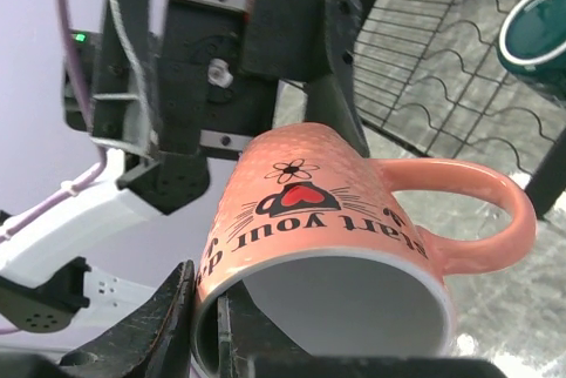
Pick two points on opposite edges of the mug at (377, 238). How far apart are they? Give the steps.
True size: about 10.1 cm
Edge pixels: (203, 255), (535, 223)
Apparent size = sqrt((535 - 203)^2 + (255 - 223)^2) = 334 px
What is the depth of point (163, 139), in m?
0.258
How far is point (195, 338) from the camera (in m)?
0.107
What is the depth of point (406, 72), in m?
0.614
